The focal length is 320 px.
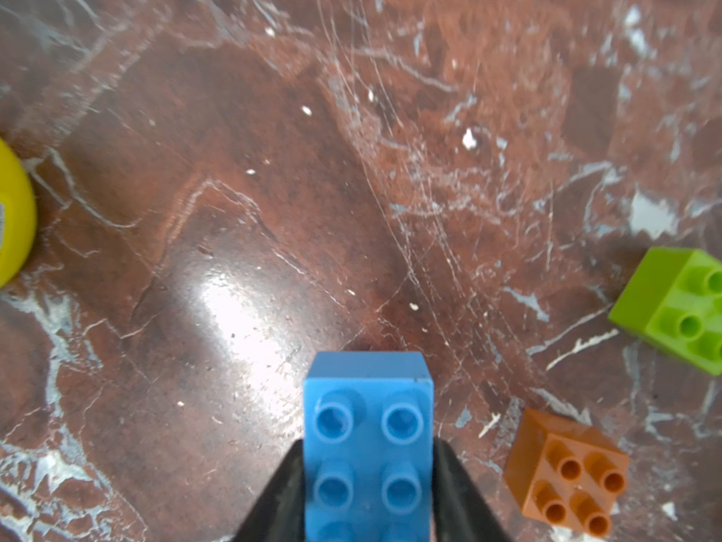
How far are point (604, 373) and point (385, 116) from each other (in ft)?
0.438

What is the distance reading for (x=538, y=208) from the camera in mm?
128

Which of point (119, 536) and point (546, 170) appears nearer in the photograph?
point (546, 170)

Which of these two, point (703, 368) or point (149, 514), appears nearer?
point (703, 368)

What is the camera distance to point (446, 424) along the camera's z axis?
0.138 meters

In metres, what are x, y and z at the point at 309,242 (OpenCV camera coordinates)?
(-0.021, -0.011, 0.133)

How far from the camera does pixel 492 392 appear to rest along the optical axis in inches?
5.35

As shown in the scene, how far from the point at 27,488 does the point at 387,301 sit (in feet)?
0.590

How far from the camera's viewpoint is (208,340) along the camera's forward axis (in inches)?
5.48

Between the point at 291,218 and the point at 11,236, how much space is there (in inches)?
3.99

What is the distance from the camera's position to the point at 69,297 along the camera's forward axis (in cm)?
14.0

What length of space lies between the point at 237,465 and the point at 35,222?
124 millimetres

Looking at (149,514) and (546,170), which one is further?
(149,514)

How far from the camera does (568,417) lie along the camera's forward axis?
0.136m

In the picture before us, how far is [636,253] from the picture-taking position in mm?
127

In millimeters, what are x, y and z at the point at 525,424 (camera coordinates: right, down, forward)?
(68, 59, 133)

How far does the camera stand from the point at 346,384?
82mm

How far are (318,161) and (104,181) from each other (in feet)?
0.288

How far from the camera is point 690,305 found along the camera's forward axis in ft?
0.361

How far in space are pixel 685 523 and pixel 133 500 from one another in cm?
24.4

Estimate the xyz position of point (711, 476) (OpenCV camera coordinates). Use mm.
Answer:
(151, 82, 135)
